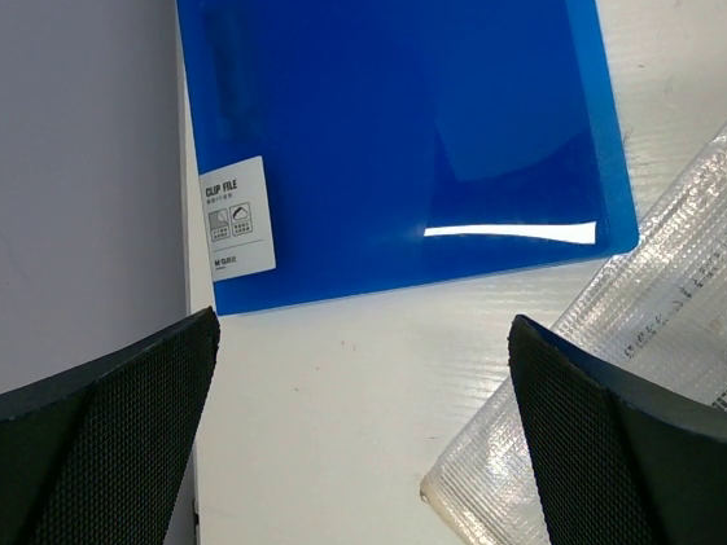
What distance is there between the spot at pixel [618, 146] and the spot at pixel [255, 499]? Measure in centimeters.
Roughly 30.4 cm in a straight line.

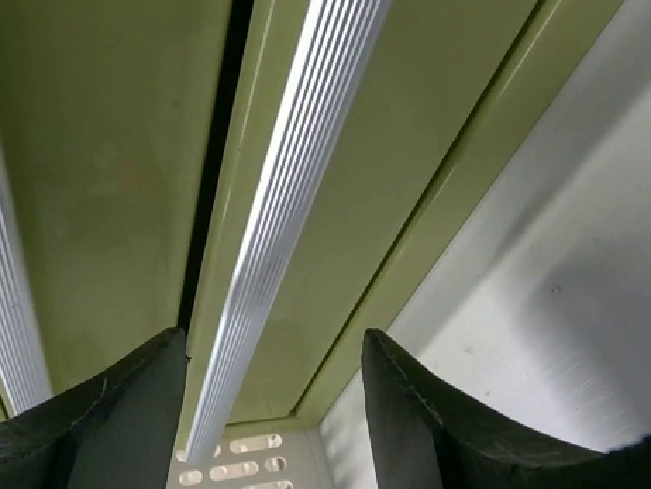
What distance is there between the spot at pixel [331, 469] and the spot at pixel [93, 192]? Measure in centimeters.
Roughly 20.2 cm in a straight line.

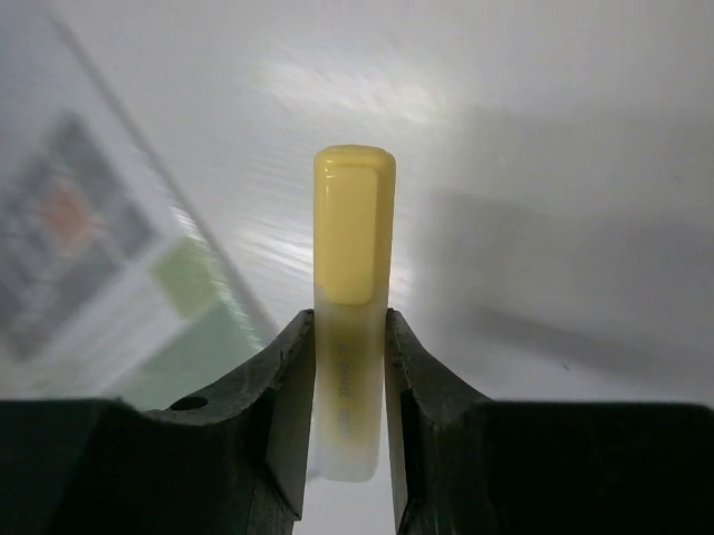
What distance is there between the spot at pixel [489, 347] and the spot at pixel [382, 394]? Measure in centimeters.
Roughly 8.3 cm in a straight line.

